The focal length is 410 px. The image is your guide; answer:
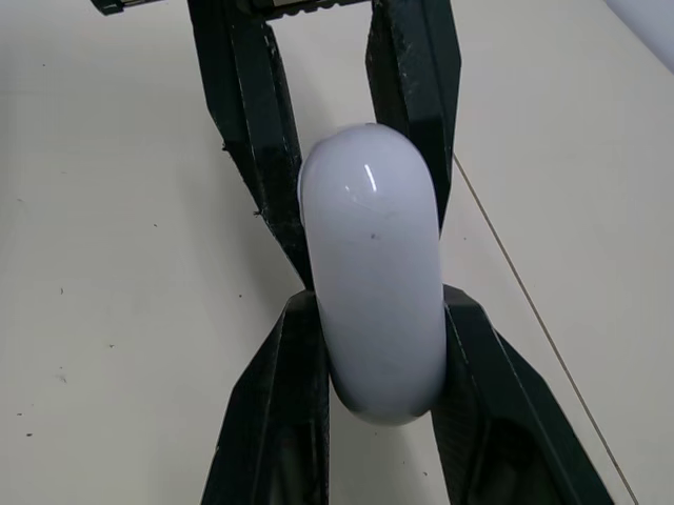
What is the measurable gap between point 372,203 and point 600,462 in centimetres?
20.8

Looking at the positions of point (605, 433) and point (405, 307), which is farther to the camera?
point (605, 433)

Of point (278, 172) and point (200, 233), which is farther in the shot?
point (200, 233)

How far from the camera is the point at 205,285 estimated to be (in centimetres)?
17.7

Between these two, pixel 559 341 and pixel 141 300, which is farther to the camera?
pixel 559 341

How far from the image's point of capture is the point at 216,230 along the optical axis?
0.628 ft

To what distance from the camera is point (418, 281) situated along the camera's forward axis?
0.212 feet

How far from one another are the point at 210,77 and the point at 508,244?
8.60 inches

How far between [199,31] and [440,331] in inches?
2.92

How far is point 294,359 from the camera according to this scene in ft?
0.212

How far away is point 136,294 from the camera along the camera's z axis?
0.166 meters

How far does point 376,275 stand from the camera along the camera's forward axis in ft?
0.205

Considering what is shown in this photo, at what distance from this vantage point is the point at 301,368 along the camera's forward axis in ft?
0.206

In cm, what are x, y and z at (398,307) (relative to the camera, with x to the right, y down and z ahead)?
(1.0, 0.8, 6.4)

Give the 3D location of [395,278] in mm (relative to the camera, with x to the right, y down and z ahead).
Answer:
(9, 4, 63)

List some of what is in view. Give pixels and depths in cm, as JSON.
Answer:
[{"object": "case", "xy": [371, 274], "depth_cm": 6.3}]

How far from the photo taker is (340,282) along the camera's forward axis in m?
0.065

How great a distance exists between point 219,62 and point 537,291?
0.725ft
